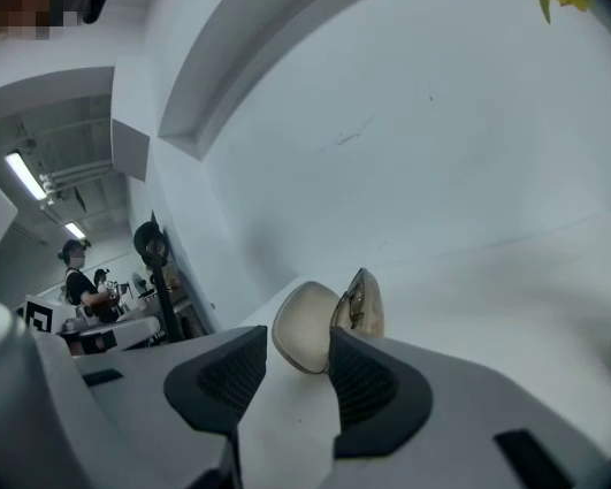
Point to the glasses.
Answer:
(357, 303)

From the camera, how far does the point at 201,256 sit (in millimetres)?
606

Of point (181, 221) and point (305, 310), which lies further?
point (181, 221)

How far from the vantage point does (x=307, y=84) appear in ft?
1.031

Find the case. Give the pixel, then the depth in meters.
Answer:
(304,329), 0.205 meters

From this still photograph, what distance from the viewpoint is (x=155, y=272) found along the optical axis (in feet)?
1.628

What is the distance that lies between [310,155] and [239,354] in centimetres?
40.7

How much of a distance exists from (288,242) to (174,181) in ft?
1.741

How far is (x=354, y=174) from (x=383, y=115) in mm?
130

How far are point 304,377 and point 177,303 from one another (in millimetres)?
1182

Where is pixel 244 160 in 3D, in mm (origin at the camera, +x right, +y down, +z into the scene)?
(-196, -270, 506)

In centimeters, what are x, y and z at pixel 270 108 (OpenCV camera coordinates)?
(-9.2, -36.4, 38.8)

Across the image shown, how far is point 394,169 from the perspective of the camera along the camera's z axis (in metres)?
0.296

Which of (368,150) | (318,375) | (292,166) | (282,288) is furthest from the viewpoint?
(282,288)

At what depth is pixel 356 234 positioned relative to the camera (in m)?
0.387

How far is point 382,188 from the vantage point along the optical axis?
32.1 cm

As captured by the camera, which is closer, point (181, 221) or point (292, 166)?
point (292, 166)

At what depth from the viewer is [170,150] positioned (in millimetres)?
564

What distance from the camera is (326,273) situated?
0.474 m
